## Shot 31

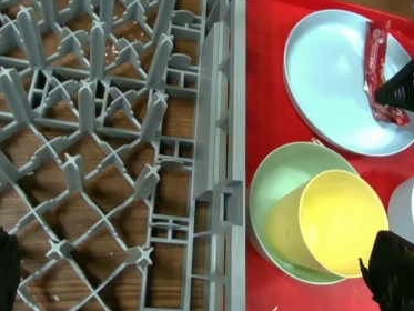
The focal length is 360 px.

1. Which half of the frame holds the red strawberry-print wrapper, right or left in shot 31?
right
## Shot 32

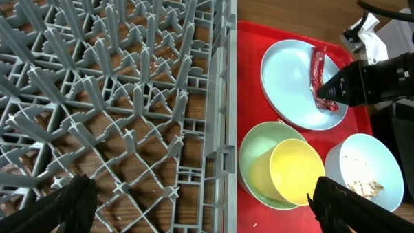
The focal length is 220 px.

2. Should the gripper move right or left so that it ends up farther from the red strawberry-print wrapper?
left
